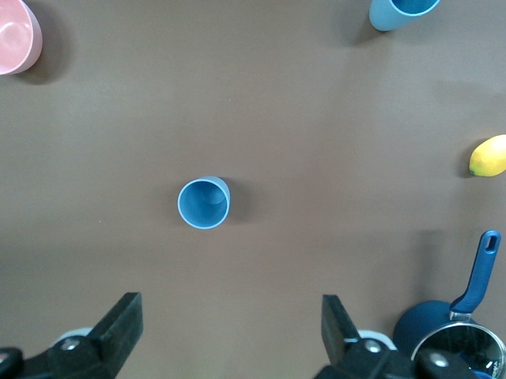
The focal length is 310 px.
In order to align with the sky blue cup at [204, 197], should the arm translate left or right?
left
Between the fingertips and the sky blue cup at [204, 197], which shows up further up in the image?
the sky blue cup at [204, 197]
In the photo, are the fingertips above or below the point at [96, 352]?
above
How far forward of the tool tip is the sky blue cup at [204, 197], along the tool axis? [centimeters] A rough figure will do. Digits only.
40
